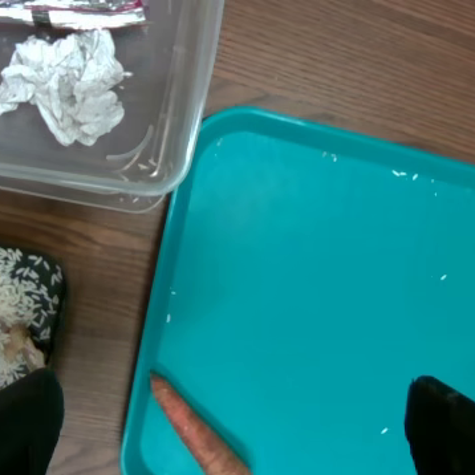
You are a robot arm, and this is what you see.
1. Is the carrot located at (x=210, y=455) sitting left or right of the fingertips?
left
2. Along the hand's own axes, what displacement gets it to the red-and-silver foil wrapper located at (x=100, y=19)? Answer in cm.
8.0 cm left, 7.8 cm up, 21.4 cm forward
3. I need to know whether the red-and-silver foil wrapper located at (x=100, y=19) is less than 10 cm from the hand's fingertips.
no
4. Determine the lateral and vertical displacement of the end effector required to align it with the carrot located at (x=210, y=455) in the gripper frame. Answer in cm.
1.8 cm left, 20.2 cm down
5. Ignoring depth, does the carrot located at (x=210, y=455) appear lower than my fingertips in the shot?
yes
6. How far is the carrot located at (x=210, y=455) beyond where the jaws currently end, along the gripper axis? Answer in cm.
around 13.7 cm
